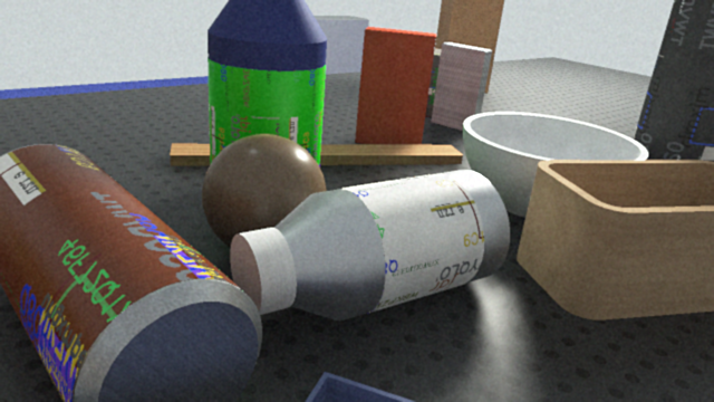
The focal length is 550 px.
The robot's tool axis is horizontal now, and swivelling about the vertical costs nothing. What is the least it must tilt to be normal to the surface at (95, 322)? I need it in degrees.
49
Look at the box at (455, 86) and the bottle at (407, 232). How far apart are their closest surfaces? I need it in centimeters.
23.2
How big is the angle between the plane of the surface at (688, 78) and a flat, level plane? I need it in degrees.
90
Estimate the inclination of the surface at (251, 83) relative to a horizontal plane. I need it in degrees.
90
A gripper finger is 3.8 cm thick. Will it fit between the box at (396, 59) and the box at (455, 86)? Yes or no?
yes
